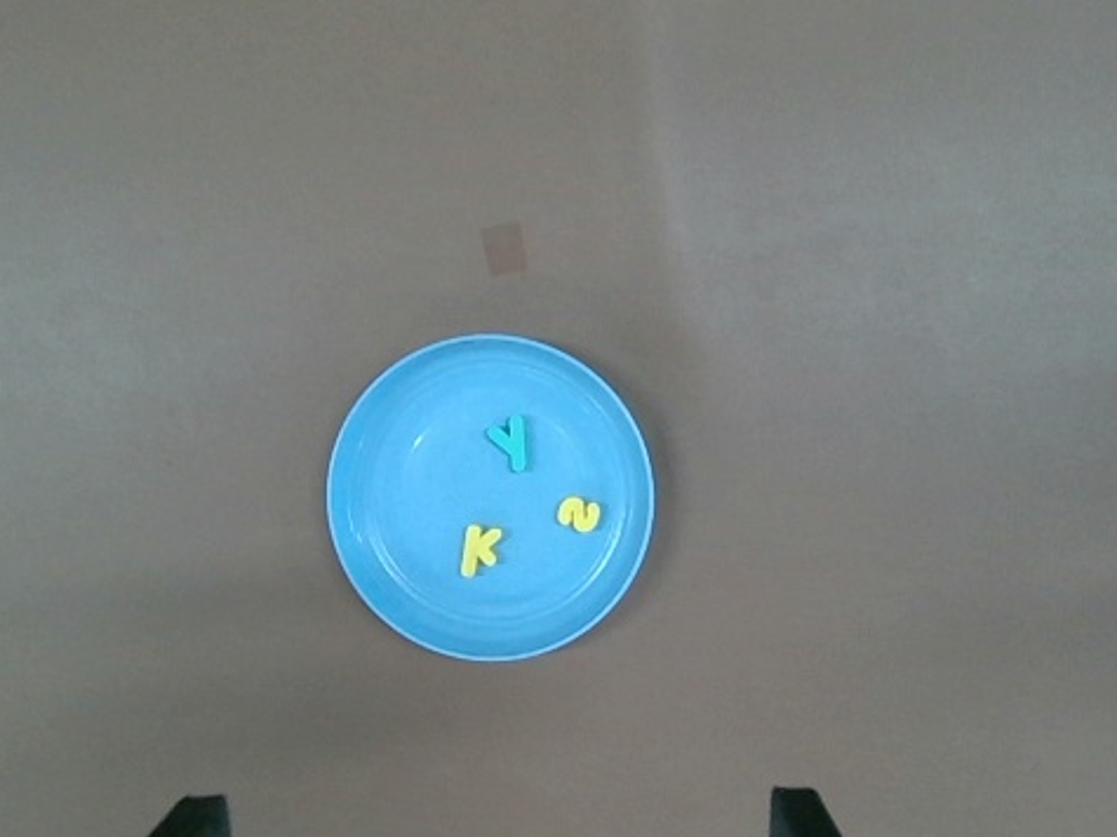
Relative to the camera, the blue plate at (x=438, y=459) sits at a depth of 22.3 inches.
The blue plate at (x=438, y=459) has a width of 7.7 inches.
